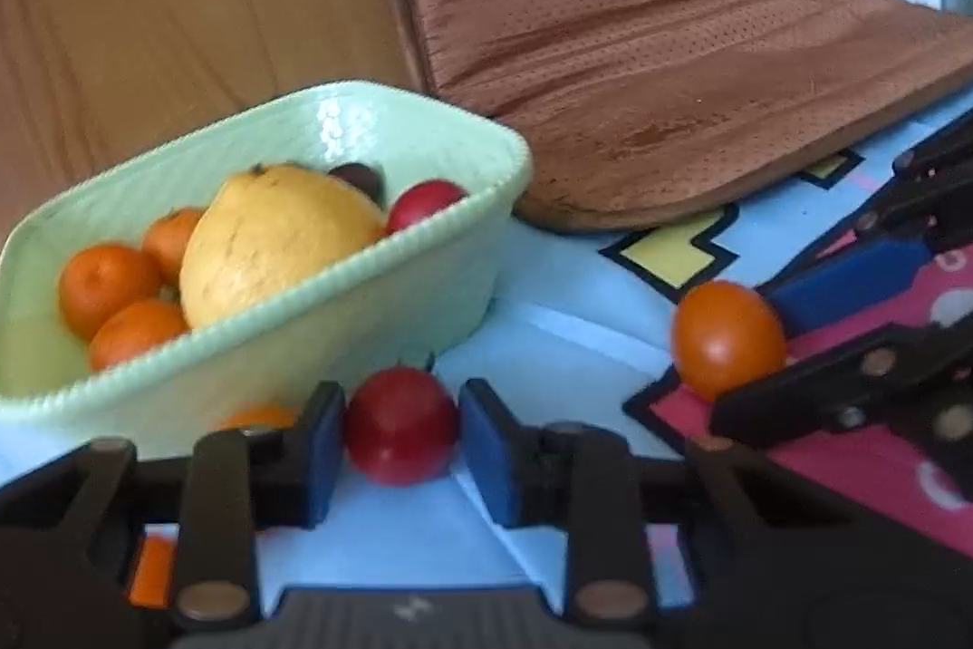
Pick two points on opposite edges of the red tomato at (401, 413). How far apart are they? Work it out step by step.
True size ~ 2.7 cm
Endpoints: (401, 366), (401, 486)
Size in the image = 486 - 366 = 120 px
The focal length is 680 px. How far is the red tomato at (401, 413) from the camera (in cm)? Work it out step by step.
Distance from the camera = focal length * true size / size in the image = 680 * 2.7 / 120 = 15.3 cm
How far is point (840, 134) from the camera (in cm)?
22.6
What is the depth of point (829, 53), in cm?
30.4
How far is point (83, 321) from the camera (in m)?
0.23
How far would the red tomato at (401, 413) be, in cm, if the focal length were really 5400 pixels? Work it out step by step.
Distance from the camera = focal length * true size / size in the image = 5400 * 2.7 / 120 = 121.5 cm
